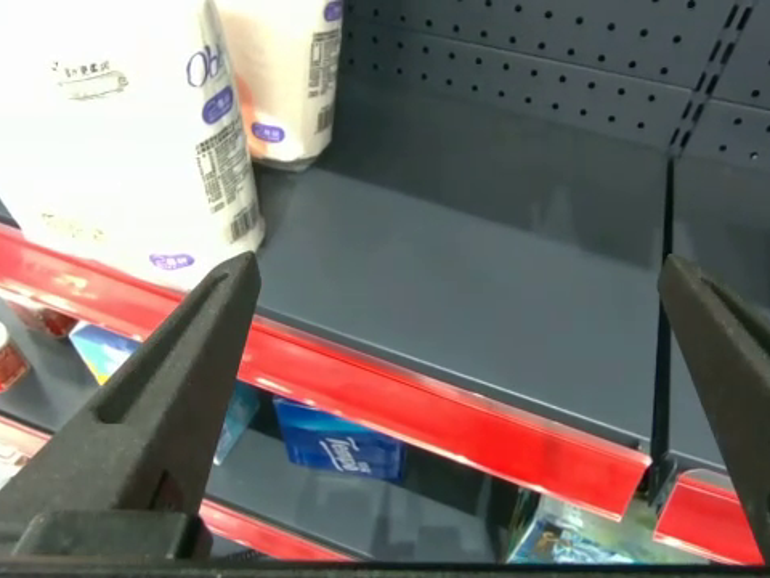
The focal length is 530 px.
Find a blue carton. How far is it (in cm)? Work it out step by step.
Position in the image: (331, 443)
Edges: (281, 428), (401, 464)
Size in pixels = √((401 - 281)² + (464 - 428)²) = 125 px
Physical size ≈ 14.7 cm
Depth = focal length · physical size / size in pixels = 530 · 14.7 / 125 = 62.3 cm
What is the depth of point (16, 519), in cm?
6.2
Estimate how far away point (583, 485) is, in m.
0.28
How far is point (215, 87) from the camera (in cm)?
24.2
